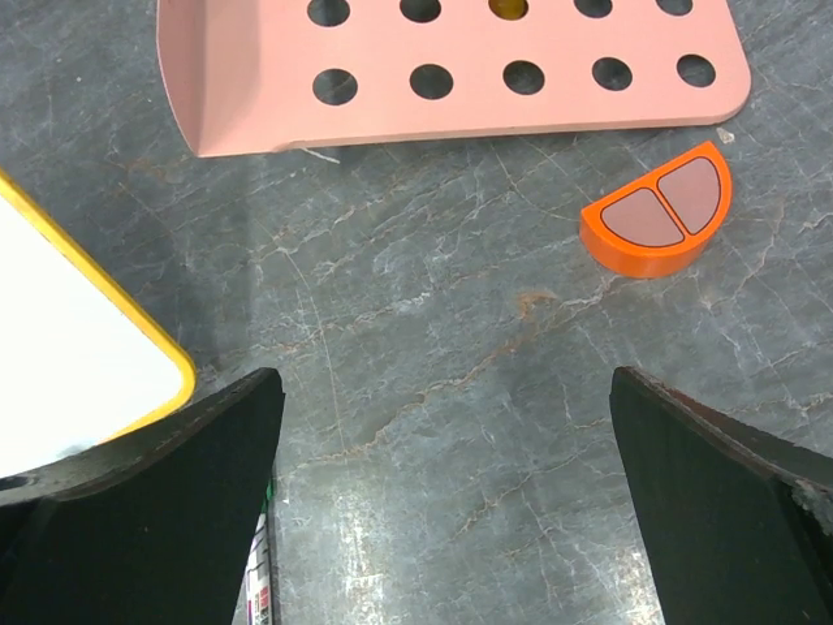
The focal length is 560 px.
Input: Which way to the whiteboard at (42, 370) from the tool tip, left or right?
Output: Left
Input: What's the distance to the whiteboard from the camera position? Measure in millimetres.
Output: 250 mm
